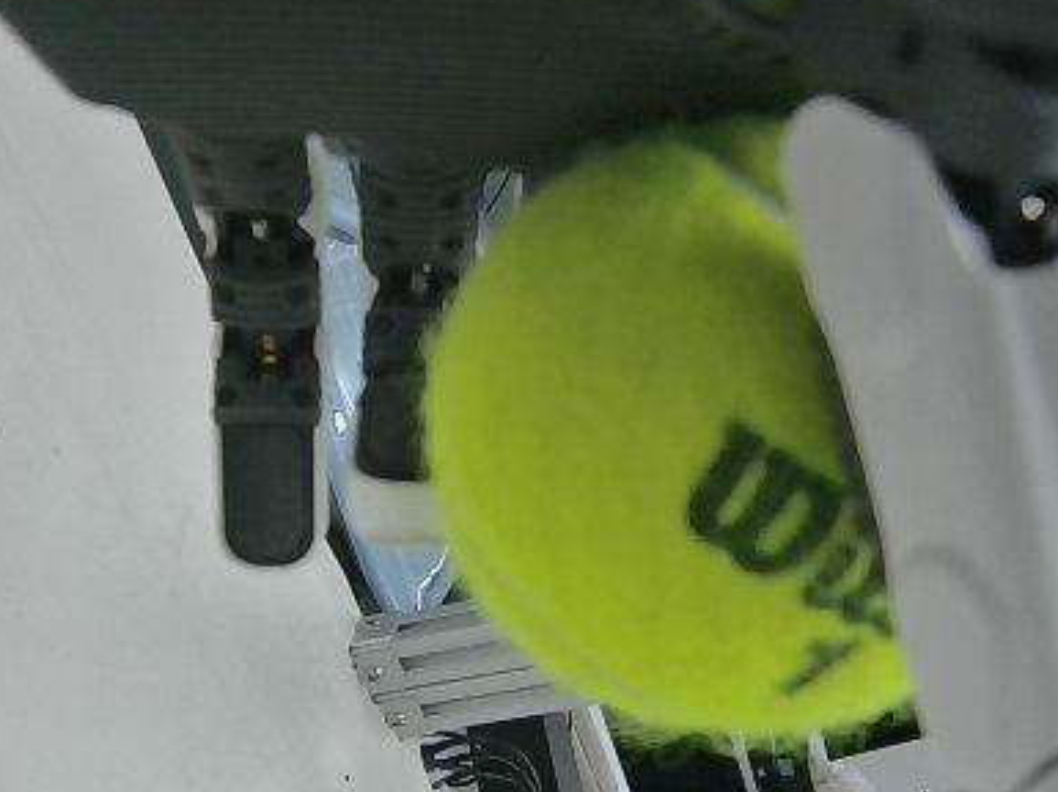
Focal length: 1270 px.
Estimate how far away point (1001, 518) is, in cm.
7.8
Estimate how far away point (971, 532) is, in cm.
7.9
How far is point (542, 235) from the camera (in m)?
0.10
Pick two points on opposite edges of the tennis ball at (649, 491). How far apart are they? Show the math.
Real size: about 4.9 cm
Endpoints: (576, 164), (706, 741)
Size in the image = sqrt((706 - 576)^2 + (741 - 164)^2) = 591 px
